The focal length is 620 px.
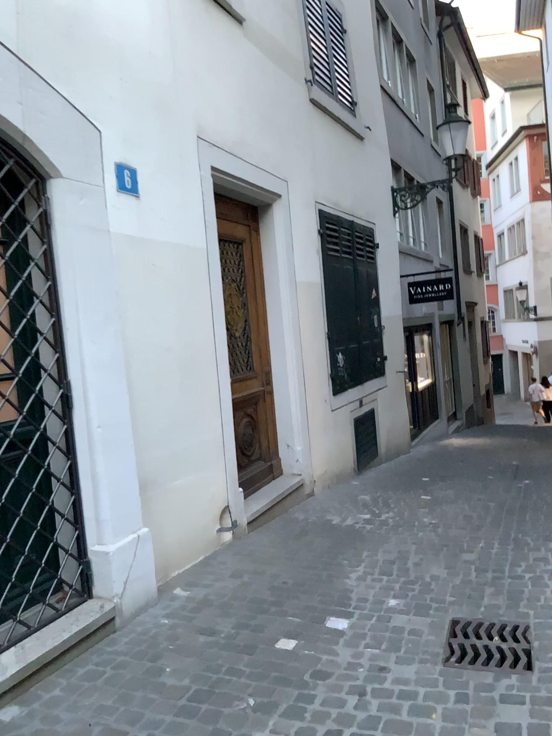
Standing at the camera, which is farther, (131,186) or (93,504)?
(131,186)

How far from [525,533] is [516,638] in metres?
1.45

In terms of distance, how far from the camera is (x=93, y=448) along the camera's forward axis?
3.20m

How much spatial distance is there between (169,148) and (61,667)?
2.95 metres

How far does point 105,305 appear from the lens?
330 cm

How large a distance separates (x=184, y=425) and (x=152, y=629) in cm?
129

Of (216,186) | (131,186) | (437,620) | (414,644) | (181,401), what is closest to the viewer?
(414,644)

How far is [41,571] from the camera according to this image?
9.70 feet

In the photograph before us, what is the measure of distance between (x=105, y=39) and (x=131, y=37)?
0.27m

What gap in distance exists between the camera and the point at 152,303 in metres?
3.70

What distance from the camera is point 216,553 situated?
424 cm

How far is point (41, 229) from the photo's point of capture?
3.12m

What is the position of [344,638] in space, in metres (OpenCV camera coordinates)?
(0.32, 1.28, 2.96)

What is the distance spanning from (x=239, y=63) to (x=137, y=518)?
3523 millimetres

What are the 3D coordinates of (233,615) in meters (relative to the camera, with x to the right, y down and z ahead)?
(-0.22, 1.28, 3.26)

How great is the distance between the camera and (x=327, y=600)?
3406mm

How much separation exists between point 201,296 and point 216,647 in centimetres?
227

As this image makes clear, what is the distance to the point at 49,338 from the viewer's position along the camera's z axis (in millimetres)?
3187

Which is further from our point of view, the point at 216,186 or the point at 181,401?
the point at 216,186

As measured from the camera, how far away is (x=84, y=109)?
126 inches

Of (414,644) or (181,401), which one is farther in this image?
(181,401)

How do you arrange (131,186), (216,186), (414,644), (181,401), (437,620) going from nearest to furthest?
1. (414,644)
2. (437,620)
3. (131,186)
4. (181,401)
5. (216,186)

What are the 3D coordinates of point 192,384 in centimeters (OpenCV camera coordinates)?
(-55, 11, 415)
